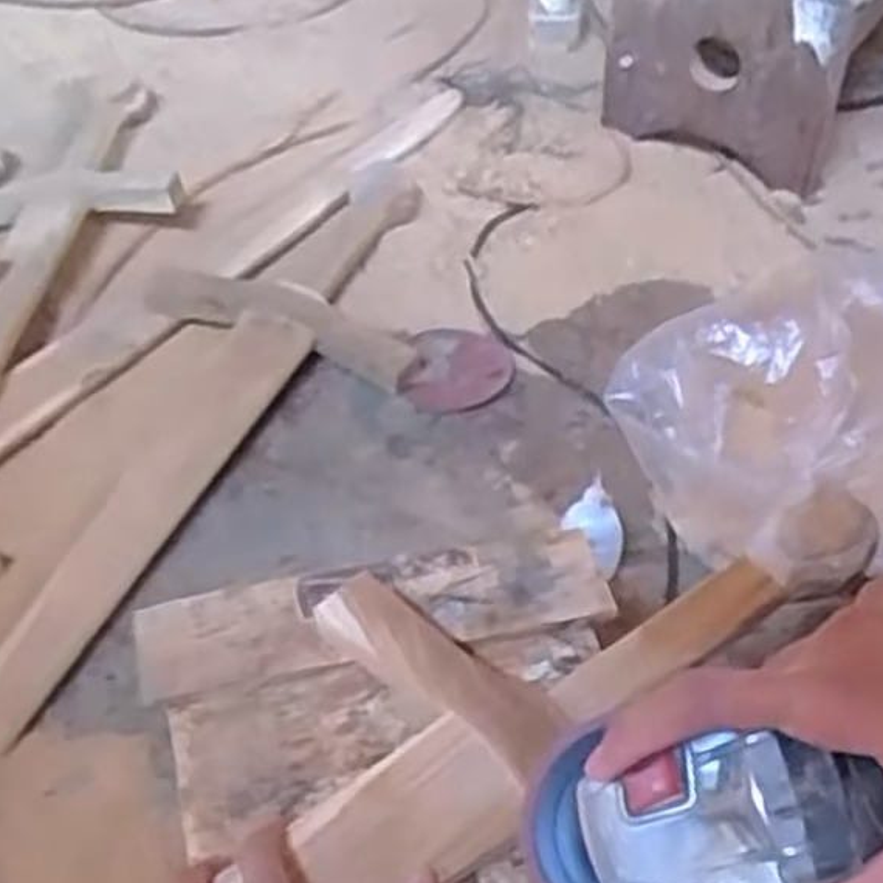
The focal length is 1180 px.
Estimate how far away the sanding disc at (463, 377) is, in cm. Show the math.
Endpoints: (401, 373), (516, 372)
Actual size ≈ 9.4 cm
Size in pixels = √((516 - 401)² + (373 - 372)²) = 115 px
Distance from the camera = focal length · actual size / size in pixels = 1180 · 9.4 / 115 = 96.5 cm
